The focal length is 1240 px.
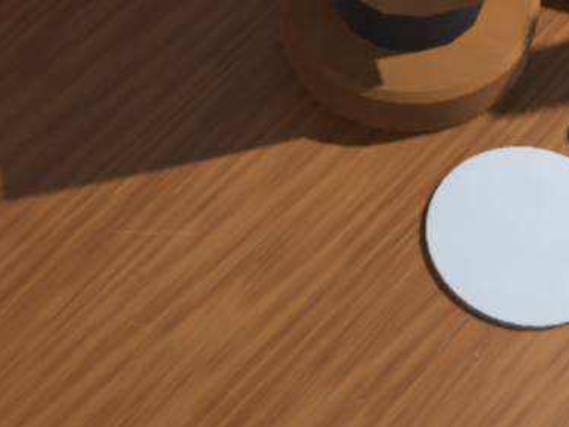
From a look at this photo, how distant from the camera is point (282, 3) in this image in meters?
0.634

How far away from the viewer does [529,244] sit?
601mm

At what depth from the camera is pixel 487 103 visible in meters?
0.628

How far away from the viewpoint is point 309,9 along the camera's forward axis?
2.060 ft

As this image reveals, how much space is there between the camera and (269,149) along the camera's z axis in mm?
633

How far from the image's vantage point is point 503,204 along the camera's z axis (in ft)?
2.005
